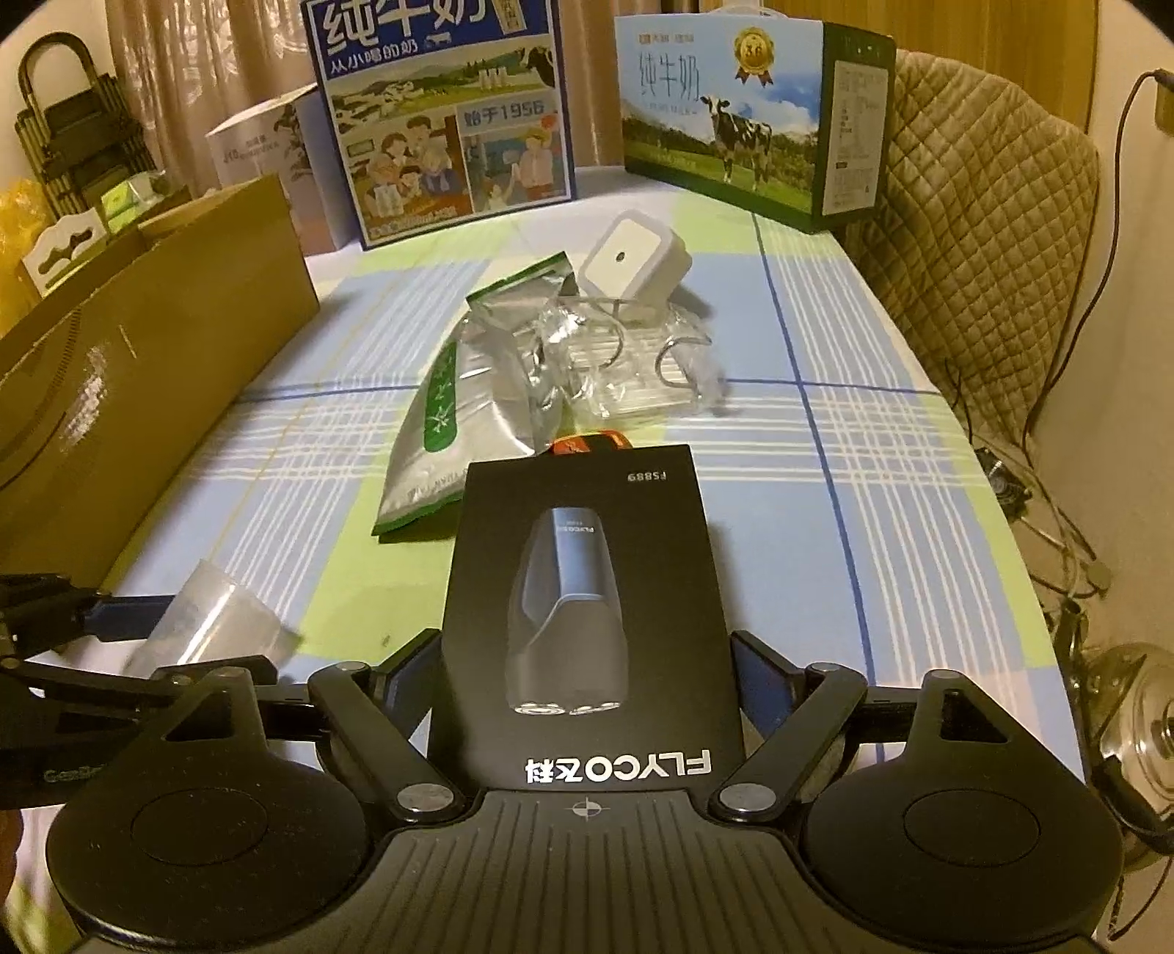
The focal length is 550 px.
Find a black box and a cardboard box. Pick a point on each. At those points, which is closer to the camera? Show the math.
Black box: at (585, 643), depth ≈ 11.7 cm
Cardboard box: at (760, 114), depth ≈ 37.1 cm
Compare the depths: 11.7 < 37.1
Closer: black box
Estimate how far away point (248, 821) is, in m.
0.045
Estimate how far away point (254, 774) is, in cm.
5.4
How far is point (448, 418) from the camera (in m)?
0.234
